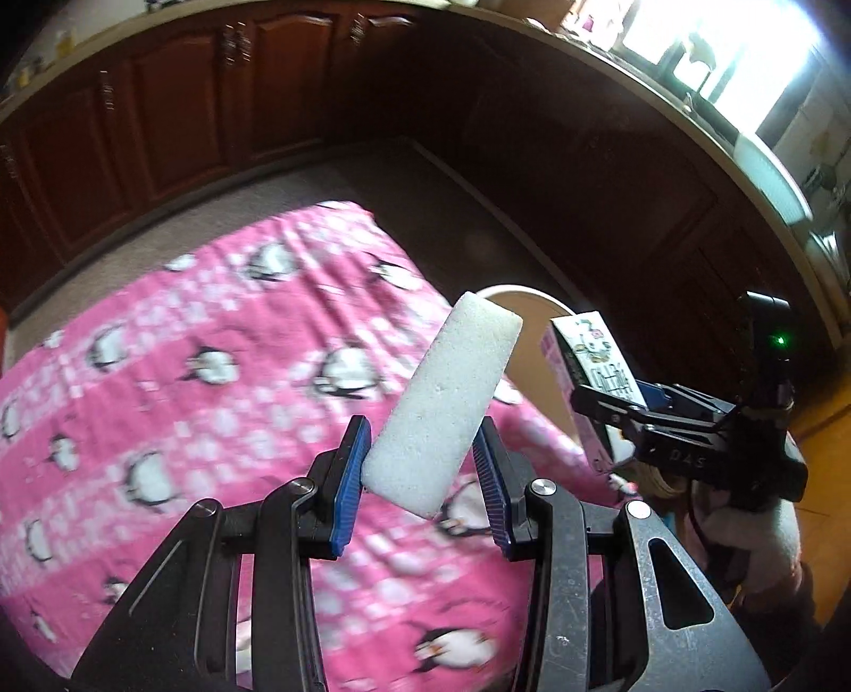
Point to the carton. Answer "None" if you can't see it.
(595, 367)
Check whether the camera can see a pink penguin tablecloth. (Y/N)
Y
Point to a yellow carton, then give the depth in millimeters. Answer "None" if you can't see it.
None
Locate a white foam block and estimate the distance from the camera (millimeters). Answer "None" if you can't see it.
(444, 400), 108 mm
